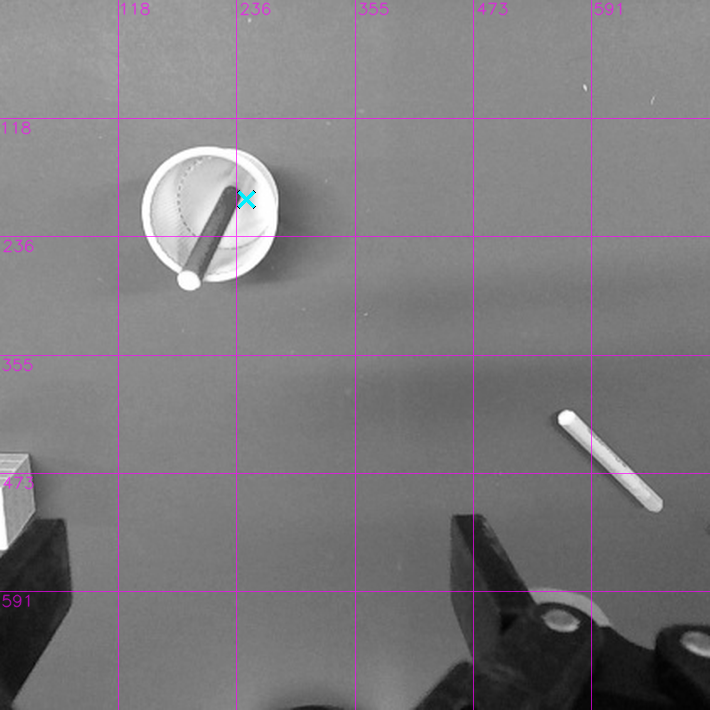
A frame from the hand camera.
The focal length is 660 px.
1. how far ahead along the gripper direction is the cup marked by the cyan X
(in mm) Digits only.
371
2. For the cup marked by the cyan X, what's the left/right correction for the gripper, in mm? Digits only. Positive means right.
-36
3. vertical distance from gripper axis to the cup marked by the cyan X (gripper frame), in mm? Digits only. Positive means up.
+120
